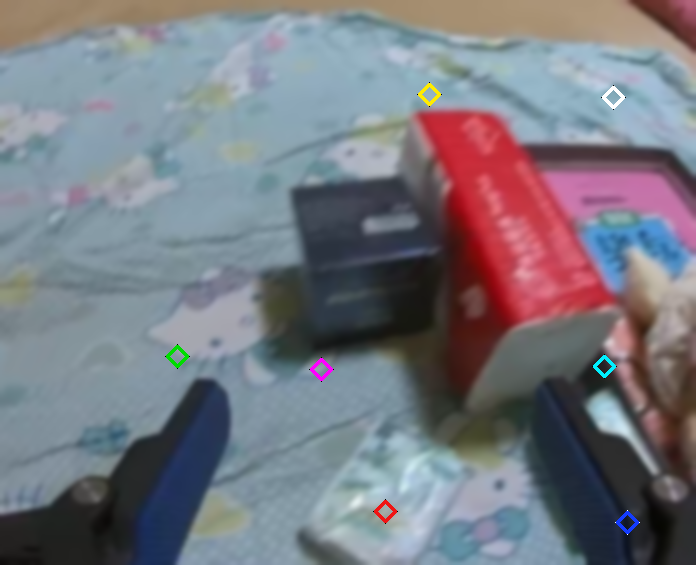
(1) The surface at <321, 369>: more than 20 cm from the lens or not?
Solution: yes
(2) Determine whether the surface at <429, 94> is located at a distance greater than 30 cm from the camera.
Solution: yes
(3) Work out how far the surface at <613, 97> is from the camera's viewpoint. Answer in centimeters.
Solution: 54.5 cm
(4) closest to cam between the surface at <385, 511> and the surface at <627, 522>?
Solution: the surface at <627, 522>
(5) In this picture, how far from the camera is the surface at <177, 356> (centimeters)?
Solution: 28.9 cm
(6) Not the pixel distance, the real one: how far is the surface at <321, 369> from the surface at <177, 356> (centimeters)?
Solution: 8.6 cm
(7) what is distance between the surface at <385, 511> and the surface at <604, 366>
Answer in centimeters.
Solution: 15.5 cm
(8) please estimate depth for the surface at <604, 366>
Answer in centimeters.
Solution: 27.7 cm
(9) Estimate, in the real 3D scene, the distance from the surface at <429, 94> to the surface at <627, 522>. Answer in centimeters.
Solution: 48.6 cm
